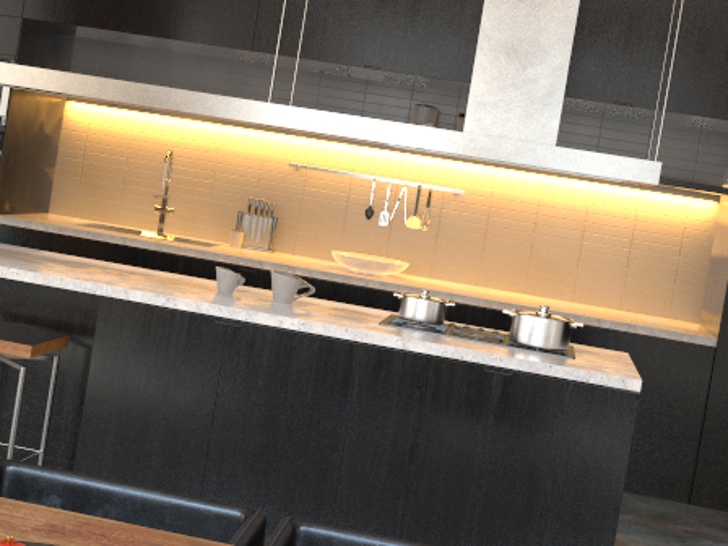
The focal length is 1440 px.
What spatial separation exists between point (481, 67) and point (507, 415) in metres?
1.41

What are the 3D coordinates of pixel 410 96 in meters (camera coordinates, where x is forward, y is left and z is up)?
(9.41, -0.30, 1.15)

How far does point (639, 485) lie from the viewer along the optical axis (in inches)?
329

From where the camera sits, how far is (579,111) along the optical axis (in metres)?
9.28

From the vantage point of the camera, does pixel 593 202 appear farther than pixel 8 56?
Yes

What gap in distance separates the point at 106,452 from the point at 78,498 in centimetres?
243

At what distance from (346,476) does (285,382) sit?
1.46 ft

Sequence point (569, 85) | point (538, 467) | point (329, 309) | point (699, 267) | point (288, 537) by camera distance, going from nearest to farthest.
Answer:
point (288, 537) < point (538, 467) < point (329, 309) < point (569, 85) < point (699, 267)

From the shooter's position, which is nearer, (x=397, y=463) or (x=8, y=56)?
(x=397, y=463)

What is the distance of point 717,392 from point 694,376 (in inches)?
6.0

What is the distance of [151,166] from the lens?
9.65 metres

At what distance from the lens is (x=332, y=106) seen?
9.47m

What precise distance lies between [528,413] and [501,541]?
514 mm

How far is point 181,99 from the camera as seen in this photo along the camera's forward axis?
598 centimetres

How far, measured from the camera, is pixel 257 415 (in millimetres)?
5784

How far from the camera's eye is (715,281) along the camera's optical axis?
8.76 meters

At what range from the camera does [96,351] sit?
5855 mm

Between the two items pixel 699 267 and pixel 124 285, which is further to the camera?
pixel 699 267

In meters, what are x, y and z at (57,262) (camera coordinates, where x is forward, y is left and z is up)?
(6.44, 1.38, 0.05)

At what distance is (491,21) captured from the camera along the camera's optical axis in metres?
5.88

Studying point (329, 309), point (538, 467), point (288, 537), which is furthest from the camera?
point (329, 309)

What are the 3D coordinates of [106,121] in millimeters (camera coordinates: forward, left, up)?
(9672, 1748, 1031)

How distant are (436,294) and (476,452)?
2834 mm
